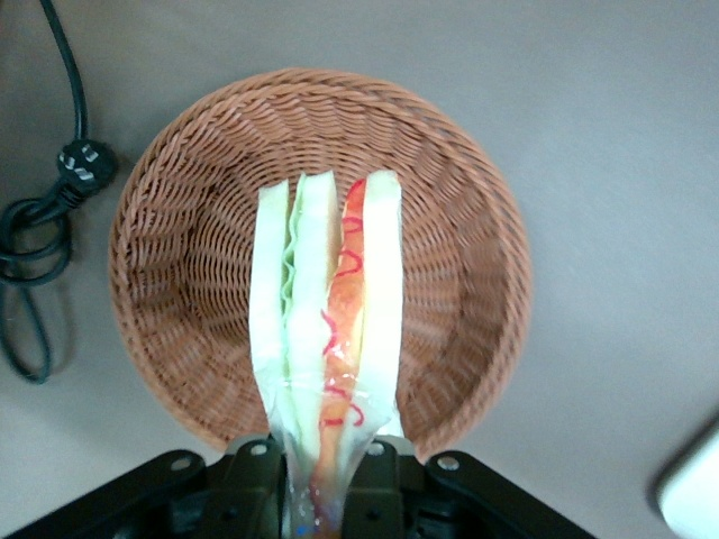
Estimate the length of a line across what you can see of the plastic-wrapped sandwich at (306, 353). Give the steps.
True span ≈ 4.3 cm
Edges: (252, 353), (399, 353)
Apparent span = 399 − 252 = 147 px
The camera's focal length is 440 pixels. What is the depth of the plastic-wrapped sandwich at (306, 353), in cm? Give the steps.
Distance from the camera = focal length × true span ÷ apparent span = 440 × 4.3 ÷ 147 = 12.9 cm
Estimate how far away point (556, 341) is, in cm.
35.0
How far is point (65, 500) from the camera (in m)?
0.425
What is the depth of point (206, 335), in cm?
36.0
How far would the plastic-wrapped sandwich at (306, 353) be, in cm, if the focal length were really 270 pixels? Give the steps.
Distance from the camera = focal length × true span ÷ apparent span = 270 × 4.3 ÷ 147 = 7.9 cm
